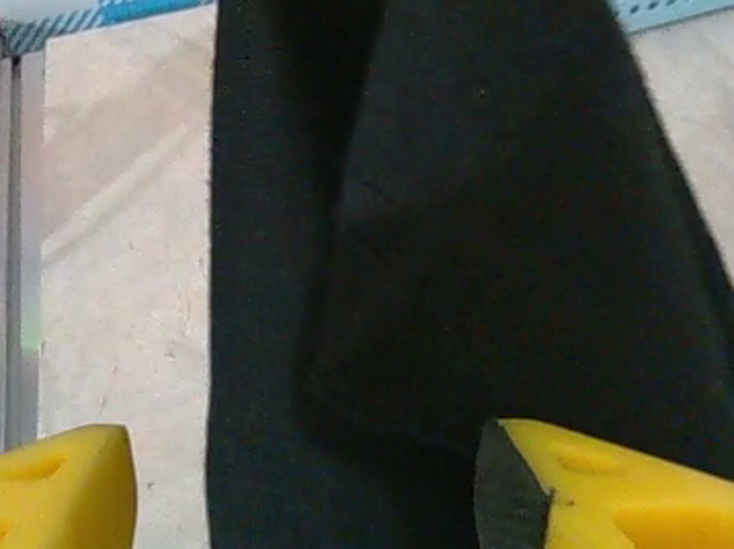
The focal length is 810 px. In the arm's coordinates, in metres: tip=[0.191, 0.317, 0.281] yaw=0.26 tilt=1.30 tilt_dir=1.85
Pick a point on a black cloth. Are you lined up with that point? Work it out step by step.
Black cloth: pixel (460, 236)
Going straight down, the gripper lands at: (316, 539)
Error right in the image ≈ 0.019 m
Error up in the image ≈ 0.018 m
Image right, in the arm's axes = (cos(yaw), sin(yaw)) = (cos(0.26), sin(0.26)) = (0.966, 0.257)
Image up, in the arm's axes = (-sin(yaw), cos(yaw)) = (-0.257, 0.966)
Move = error right × image right + error up × image up = 0.019 × (0.966, 0.257) + 0.018 × (-0.257, 0.966) = (0.014, 0.022) m
Target = tip + move = (0.191, 0.317) + (0.014, 0.022) = (0.205, 0.339) m
Distance to move = √(0.014² + 0.022²) = 0.026 m
Lined up (within 0.02 m)? 0.026 ≥ 0.02, so no
